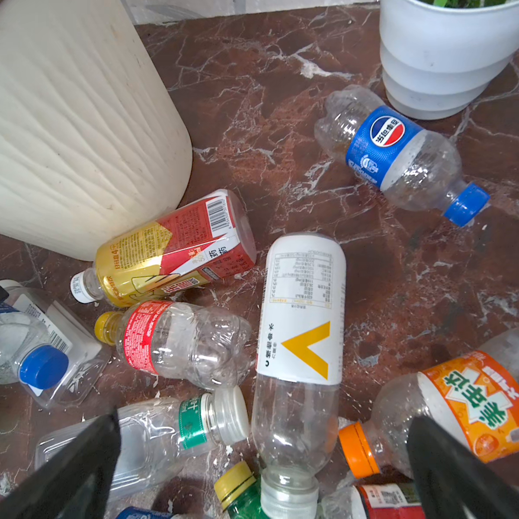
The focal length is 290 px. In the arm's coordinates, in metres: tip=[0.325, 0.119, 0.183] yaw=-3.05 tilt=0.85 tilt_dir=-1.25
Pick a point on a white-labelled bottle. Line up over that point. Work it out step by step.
White-labelled bottle: pixel (299, 323)
Spot straight below the gripper: (299, 401)
Offset right in the picture ≈ 0.003 m
Offset up in the picture ≈ 0.048 m
Picture right, in the arm's axes = (cos(yaw), sin(yaw)) = (cos(-3.05), sin(-3.05)) = (-0.996, -0.091)
Picture up, in the arm's axes = (-sin(yaw), cos(yaw)) = (0.091, -0.996)
Move = offset right × picture right + offset up × picture up = 0.003 × (-0.996, -0.091) + 0.048 × (0.091, -0.996) = (0.001, -0.048) m
Target = tip + move = (0.325, 0.119) + (0.001, -0.048) = (0.326, 0.071) m
Length of the move = √(0.001² + (-0.048)²) = 0.048 m
Lined up already (within 0.02 m)? 0.048 ≥ 0.02, so no
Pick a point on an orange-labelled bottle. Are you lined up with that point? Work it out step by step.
Orange-labelled bottle: pixel (485, 405)
Spot straight below the gripper: (299, 401)
Offset right in the picture ≈ 0.110 m
Offset up in the picture ≈ -0.001 m
Picture right, in the arm's axes = (cos(yaw), sin(yaw)) = (cos(-3.05), sin(-3.05)) = (-0.996, -0.091)
Picture up, in the arm's axes = (-sin(yaw), cos(yaw)) = (0.091, -0.996)
Move = offset right × picture right + offset up × picture up = 0.110 × (-0.996, -0.091) + (-0.001) × (0.091, -0.996) = (-0.110, -0.009) m
Target = tip + move = (0.325, 0.119) + (-0.110, -0.009) = (0.215, 0.110) m
Length of the move = √((-0.110)² + (-0.009)²) = 0.110 m
Lined up (within 0.02 m)? 0.110 ≥ 0.02, so no
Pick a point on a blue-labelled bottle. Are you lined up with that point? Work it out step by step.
Blue-labelled bottle: pixel (394, 152)
Spot straight below the gripper: (299, 401)
Offset right in the picture ≈ 0.087 m
Offset up in the picture ≈ 0.176 m
Picture right, in the arm's axes = (cos(yaw), sin(yaw)) = (cos(-3.05), sin(-3.05)) = (-0.996, -0.091)
Picture up, in the arm's axes = (-sin(yaw), cos(yaw)) = (0.091, -0.996)
Move = offset right × picture right + offset up × picture up = 0.087 × (-0.996, -0.091) + 0.176 × (0.091, -0.996) = (-0.071, -0.183) m
Target = tip + move = (0.325, 0.119) + (-0.071, -0.183) = (0.254, -0.064) m
Length of the move = √((-0.071)² + (-0.183)²) = 0.196 m
Lined up (within 0.02 m)? 0.196 ≥ 0.02, so no
